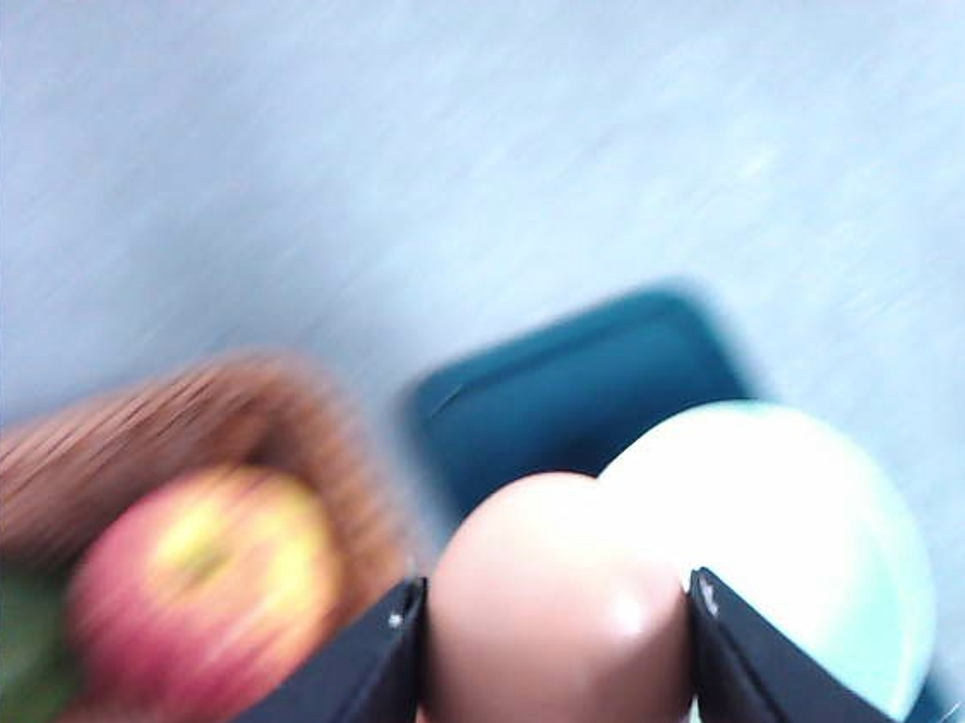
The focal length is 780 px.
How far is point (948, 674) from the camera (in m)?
0.355
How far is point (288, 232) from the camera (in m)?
0.368
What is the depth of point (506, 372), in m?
0.362
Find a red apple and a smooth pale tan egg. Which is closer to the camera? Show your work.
Red apple: at (204, 595), depth ≈ 22.7 cm
Smooth pale tan egg: at (559, 672), depth ≈ 10.3 cm
Compare the depths: 10.3 < 22.7
Closer to the camera: smooth pale tan egg
